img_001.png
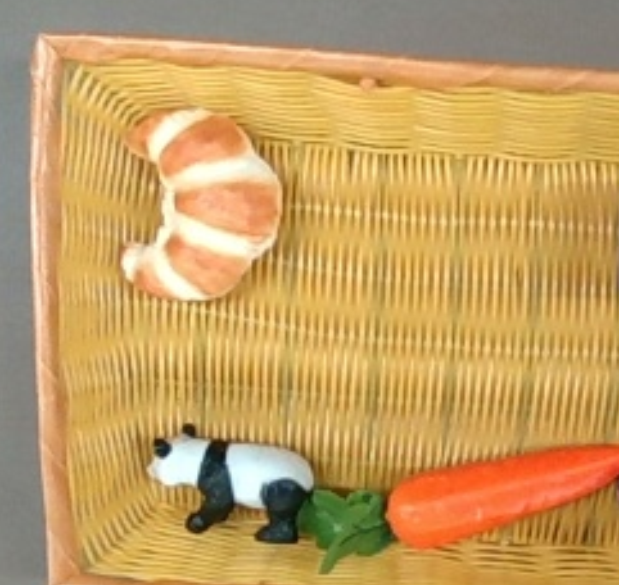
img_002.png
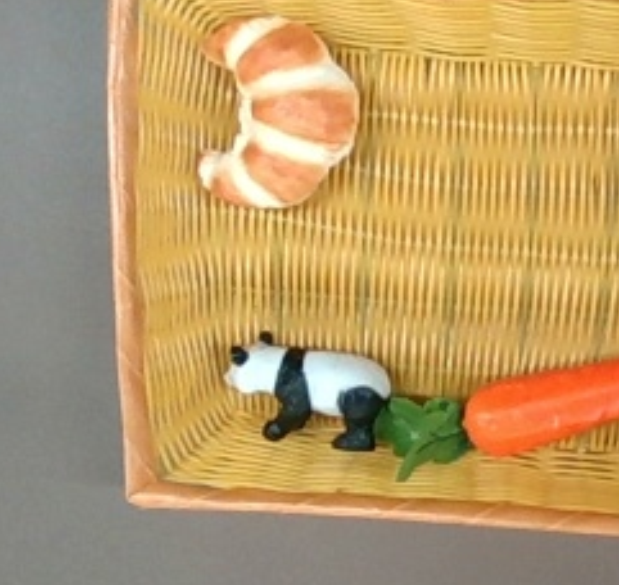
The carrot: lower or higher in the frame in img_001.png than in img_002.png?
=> lower
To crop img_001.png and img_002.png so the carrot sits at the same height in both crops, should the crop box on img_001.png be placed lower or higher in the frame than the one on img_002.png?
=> lower
